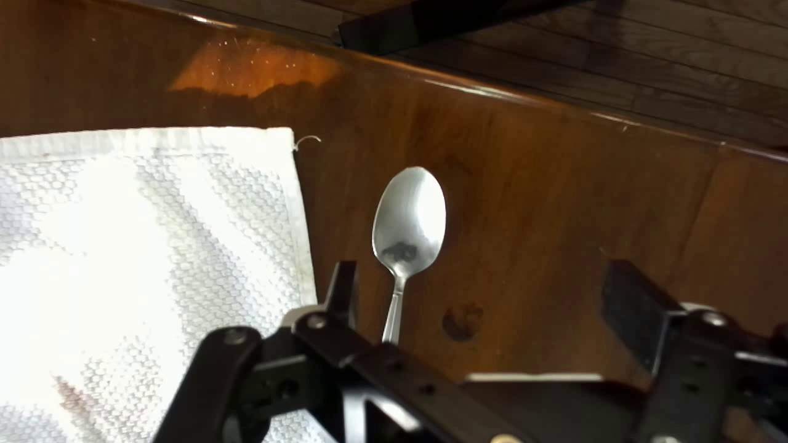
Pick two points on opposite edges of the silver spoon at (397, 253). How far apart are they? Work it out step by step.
Real size ~ 3.1 cm
Edges: (372, 248), (434, 261)
Size in pixels = sqrt((434 - 372)**2 + (261 - 248)**2) = 63 px
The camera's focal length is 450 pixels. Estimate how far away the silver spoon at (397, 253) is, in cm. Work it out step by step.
Distance = focal length * real size / size in pixels = 450 * 3.1 / 63 = 22.1 cm
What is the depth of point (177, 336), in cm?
22.6
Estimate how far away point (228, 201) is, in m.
0.22
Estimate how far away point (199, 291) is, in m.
0.23
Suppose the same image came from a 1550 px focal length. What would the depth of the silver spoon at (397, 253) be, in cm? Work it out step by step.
Distance = focal length * real size / size in pixels = 1550 * 3.1 / 63 = 76.3 cm
